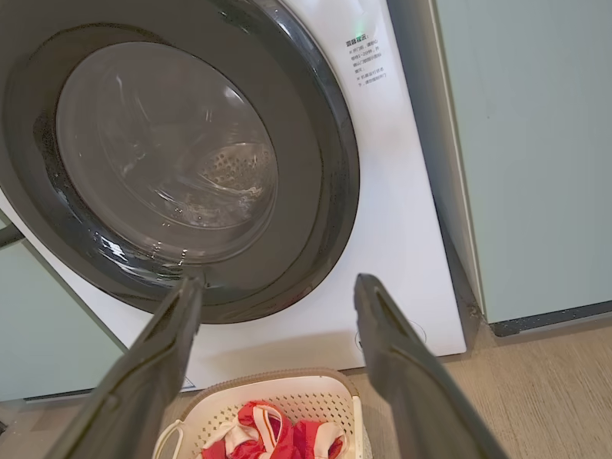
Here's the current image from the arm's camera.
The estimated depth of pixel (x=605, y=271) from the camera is 535 millimeters.
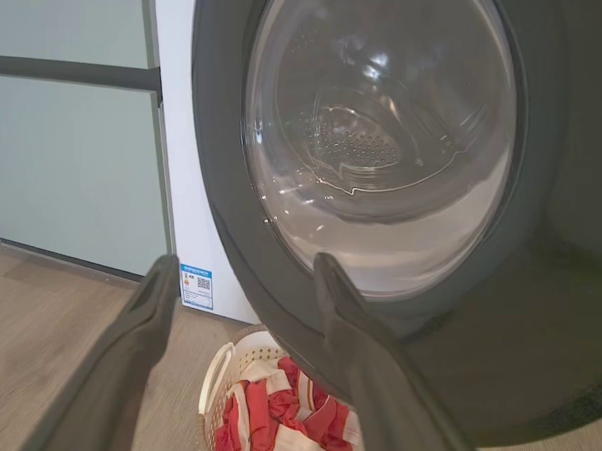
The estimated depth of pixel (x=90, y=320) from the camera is 698 millimeters.
